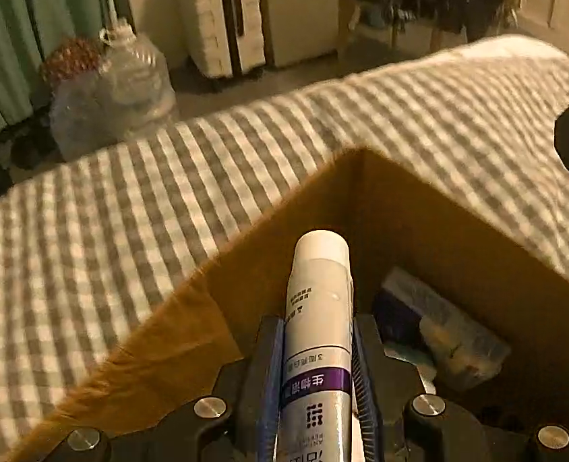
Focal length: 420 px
[request] Check: the cardboard box at (519, 274) nearer than 90 mm to camera?
[reply] No.
[request] how far away is the cardboard box at (519, 274) from the tube at (313, 368)
(in mm) Number only.
[reply] 100
[request] How much distance separates the camera from the tube at (313, 368) in mm? Number only.
[reply] 102
[request] Which one is less deep in the scene, the point at (106, 79) or the point at (162, 438)?
[reply] point at (162, 438)
[request] Please tell me whether the point at (552, 120) or the point at (59, 270) is farther from the camera.
[reply] point at (552, 120)
